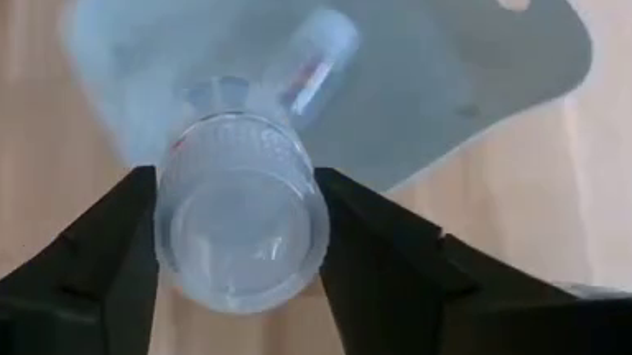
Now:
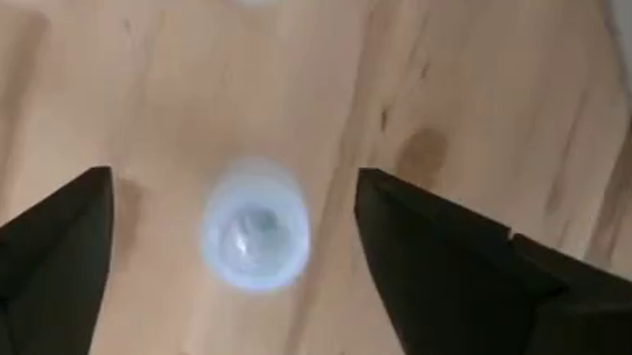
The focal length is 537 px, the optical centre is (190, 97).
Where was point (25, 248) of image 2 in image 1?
on the gripper
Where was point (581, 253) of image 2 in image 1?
[166, 319]
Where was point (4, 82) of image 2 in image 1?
out of view
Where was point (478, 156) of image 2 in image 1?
hidden
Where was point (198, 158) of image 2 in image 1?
out of view
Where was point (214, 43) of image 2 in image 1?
out of view
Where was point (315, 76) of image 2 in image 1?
out of view
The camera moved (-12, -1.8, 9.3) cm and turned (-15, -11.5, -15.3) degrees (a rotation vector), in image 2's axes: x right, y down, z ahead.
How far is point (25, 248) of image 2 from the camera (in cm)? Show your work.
Match in image 1: it moves with the camera, so can't triangulate
Depth by eye ≈ 7.0 cm
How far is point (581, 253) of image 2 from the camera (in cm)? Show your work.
Match in image 1: (166, 319)
Lens distortion: small
Corrected for the turn = (166, 319) rotated by (15, 11.5, 15.3) degrees = (235, 170)
Shift in x = 235 - 581 = -346 px
Pixels from centre = 235 - 190 = 45 px
Depth = (focal length · move right - pixels from centre · move ahead) / shift = (537 · (-12) - 45 · 9.3) / (-346) = (-6444 - 418.5) / (-346) = -6862.5 / (-346) = 19.8 cm
